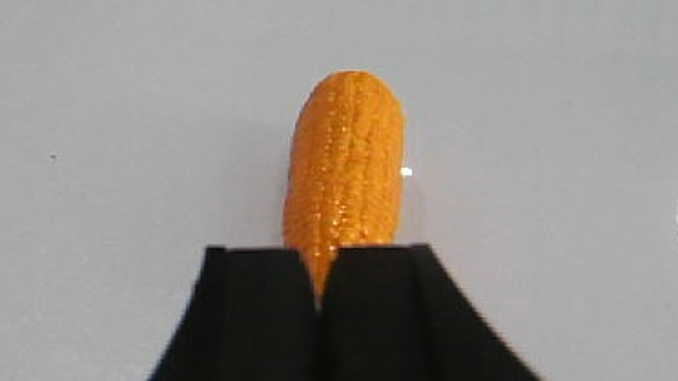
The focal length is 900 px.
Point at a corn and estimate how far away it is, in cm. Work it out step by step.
Pixel: (343, 192)
Endpoints: (289, 178), (400, 190)
Apparent size = √((400 − 289)² + (190 − 178)²) = 112 px
Real size ≈ 4.5 cm
Depth = focal length × real size / apparent size = 900 × 4.5 / 112 = 36.2 cm
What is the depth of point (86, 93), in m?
0.48
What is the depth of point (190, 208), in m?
0.40
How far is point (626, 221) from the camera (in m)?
0.40
